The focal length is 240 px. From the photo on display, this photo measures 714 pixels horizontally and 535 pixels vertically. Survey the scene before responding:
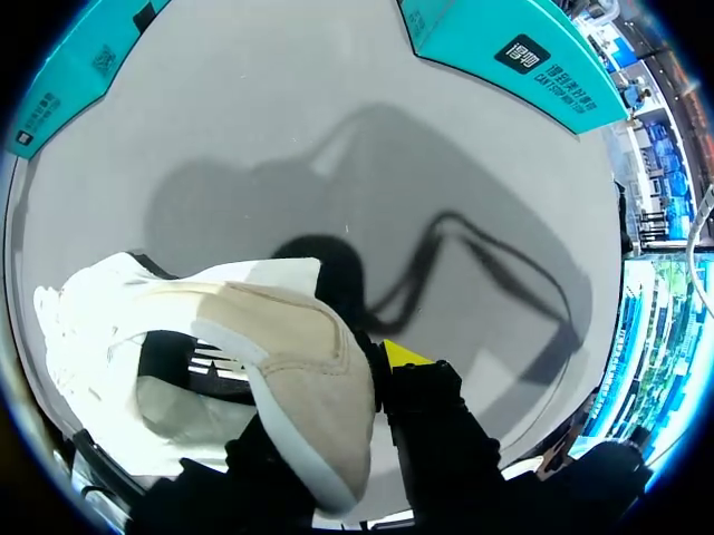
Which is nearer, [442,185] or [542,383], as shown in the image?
[442,185]

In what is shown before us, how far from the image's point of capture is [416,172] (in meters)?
0.18

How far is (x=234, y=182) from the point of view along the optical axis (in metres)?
0.15

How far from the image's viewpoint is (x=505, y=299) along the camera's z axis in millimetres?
207

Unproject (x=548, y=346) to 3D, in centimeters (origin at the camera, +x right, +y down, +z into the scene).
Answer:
(25.4, 12.2, 23.1)

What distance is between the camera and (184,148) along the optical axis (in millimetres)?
141

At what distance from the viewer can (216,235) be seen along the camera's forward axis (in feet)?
0.49

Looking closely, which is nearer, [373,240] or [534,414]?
[373,240]

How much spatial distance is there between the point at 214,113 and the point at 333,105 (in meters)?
0.10

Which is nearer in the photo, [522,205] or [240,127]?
[240,127]

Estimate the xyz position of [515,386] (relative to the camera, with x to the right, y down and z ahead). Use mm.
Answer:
(194, 164, 218)

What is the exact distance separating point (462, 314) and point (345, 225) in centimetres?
12.9

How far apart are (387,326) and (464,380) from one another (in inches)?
4.34

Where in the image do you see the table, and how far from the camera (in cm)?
[469, 252], 19.6 cm

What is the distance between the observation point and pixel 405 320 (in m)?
0.18

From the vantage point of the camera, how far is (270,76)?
15.5cm

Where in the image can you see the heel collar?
(318, 358)

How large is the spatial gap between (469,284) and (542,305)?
0.437 ft

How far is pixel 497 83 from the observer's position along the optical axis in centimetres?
20.3
